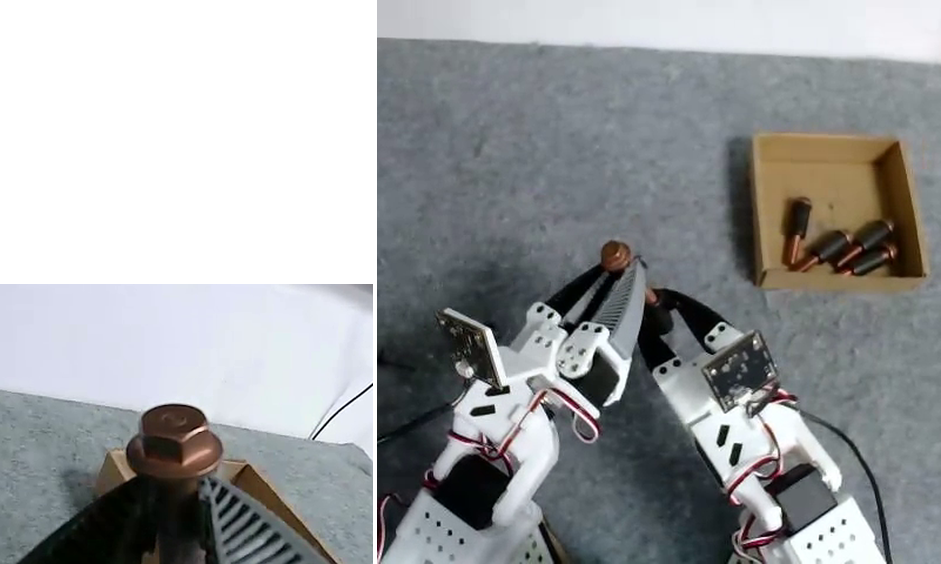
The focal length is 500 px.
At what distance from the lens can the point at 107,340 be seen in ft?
1.679

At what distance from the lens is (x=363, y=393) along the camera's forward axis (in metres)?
0.749

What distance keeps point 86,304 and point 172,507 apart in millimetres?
404

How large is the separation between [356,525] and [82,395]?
0.332m

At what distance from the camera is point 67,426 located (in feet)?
1.558

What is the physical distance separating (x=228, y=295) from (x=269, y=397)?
0.569 feet

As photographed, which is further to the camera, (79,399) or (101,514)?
(79,399)

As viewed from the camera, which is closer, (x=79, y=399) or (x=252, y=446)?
(x=79, y=399)

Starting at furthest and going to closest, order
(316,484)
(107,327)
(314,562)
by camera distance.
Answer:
(316,484) > (107,327) > (314,562)

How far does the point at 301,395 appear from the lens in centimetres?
69.6

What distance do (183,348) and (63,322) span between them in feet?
0.463

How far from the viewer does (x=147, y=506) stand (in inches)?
4.55

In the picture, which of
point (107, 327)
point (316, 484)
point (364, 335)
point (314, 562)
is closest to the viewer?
point (314, 562)

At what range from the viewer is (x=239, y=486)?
1.568 ft

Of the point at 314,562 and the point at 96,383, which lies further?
the point at 96,383

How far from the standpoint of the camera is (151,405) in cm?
58.7

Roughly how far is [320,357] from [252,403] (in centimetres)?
11.0

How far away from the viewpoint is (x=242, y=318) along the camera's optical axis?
575 mm

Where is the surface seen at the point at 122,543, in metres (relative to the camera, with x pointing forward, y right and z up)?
(0.109, -0.014, -0.026)

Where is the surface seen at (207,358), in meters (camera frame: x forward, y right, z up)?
(0.586, 0.025, 0.076)

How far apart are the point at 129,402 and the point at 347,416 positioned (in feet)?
1.197

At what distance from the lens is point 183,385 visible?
0.591 metres

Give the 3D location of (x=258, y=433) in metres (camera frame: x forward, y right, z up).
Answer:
(0.685, 0.097, -0.013)
